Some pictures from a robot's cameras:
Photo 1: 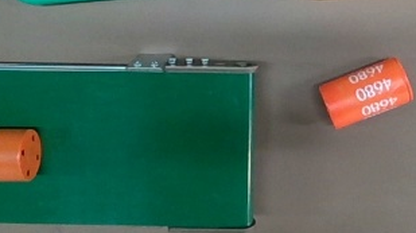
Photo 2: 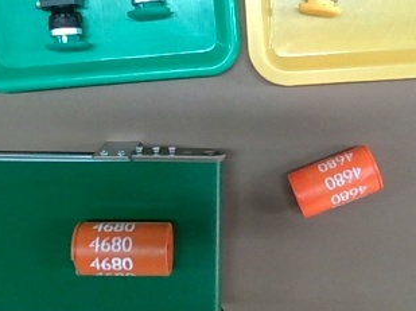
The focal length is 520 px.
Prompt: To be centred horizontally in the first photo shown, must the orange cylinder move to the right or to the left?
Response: left

